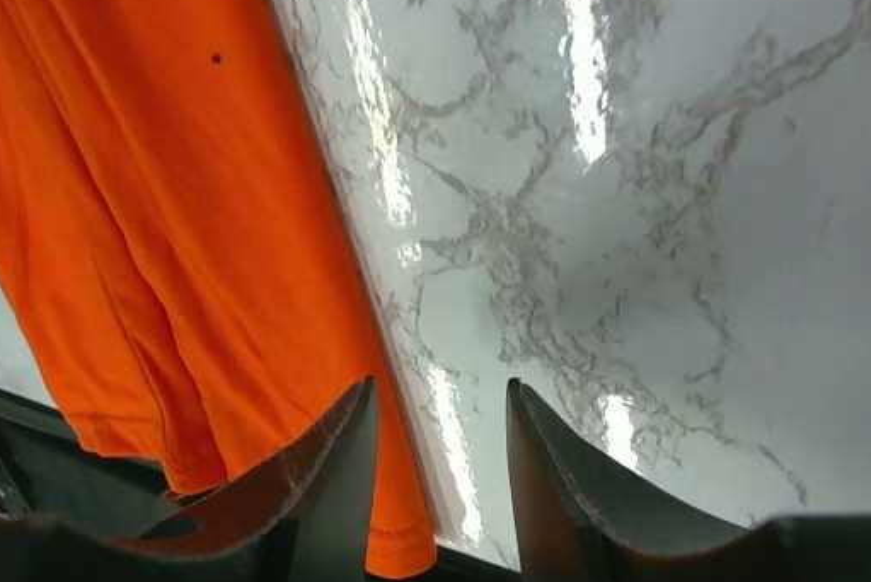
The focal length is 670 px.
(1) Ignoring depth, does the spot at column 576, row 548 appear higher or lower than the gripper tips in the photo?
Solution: Lower
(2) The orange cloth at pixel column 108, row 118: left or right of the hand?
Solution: Left
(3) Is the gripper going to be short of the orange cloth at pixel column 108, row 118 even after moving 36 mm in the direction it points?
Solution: Yes
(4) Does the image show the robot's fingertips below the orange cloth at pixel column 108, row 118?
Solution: Yes
